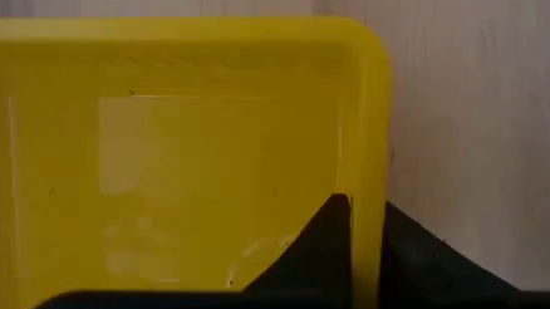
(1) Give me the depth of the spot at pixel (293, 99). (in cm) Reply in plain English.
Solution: From where the picture was taken, the spot at pixel (293, 99) is about 15.5 centimetres away.
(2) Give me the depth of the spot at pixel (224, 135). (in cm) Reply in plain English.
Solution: From where the picture was taken, the spot at pixel (224, 135) is about 16.2 centimetres away.
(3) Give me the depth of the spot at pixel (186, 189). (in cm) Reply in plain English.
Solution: From where the picture was taken, the spot at pixel (186, 189) is about 16.7 centimetres away.
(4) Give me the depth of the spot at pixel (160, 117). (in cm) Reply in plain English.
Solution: From where the picture was taken, the spot at pixel (160, 117) is about 16.5 centimetres away.
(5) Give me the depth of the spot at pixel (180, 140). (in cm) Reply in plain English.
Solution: From where the picture was taken, the spot at pixel (180, 140) is about 16.5 centimetres away.
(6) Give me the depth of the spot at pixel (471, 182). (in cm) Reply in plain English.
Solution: From where the picture was taken, the spot at pixel (471, 182) is about 15.1 centimetres away.
